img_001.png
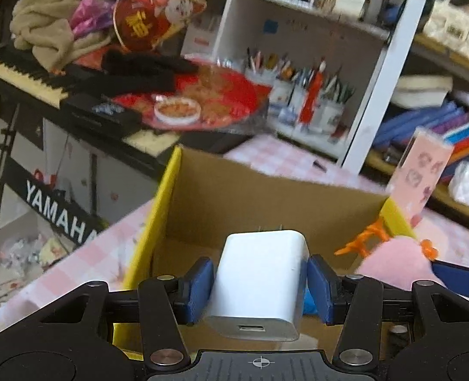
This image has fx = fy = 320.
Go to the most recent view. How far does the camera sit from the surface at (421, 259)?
6.6 in
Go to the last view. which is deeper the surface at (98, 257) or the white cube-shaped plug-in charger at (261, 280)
the surface at (98, 257)
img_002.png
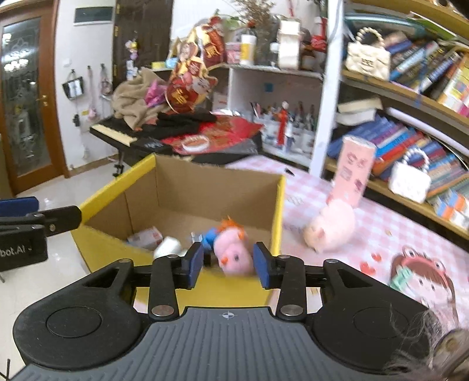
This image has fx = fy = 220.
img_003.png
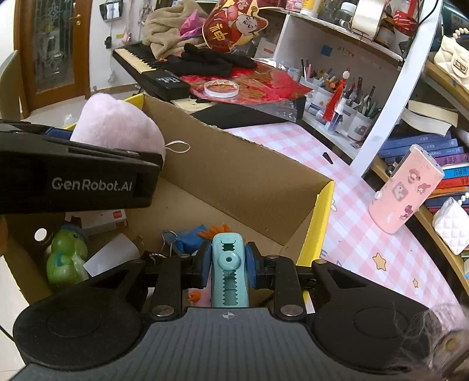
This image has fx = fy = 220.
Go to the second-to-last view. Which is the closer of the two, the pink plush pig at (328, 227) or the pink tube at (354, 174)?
the pink plush pig
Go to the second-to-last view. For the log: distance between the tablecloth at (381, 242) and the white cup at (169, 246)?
16.5 in
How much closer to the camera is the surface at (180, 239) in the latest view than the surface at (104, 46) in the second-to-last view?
59.5 in
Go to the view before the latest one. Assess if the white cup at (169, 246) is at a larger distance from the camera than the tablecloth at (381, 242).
no
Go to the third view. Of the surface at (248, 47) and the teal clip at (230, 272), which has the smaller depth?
the teal clip at (230, 272)
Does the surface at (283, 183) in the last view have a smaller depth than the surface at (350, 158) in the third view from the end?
yes
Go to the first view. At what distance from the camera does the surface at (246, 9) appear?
30.4 in
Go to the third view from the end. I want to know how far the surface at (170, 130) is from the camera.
22.0 in
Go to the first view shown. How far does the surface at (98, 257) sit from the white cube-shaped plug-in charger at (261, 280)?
9.5 in
